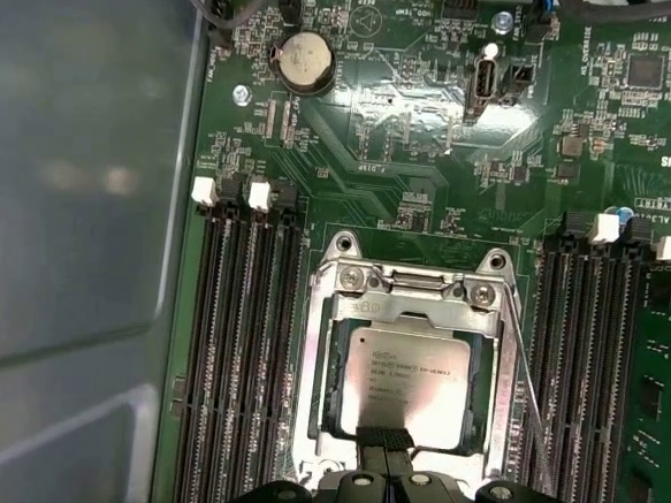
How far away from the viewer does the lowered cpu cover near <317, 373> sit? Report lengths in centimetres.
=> 16.8 cm.
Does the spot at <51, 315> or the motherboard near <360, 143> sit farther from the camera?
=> The motherboard near <360, 143>.
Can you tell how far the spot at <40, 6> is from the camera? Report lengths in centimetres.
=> 10.3 cm.
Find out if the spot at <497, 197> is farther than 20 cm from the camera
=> No.
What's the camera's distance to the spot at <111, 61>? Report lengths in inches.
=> 5.1 in.
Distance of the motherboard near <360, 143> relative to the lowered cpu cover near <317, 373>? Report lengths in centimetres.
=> 8.7 cm.
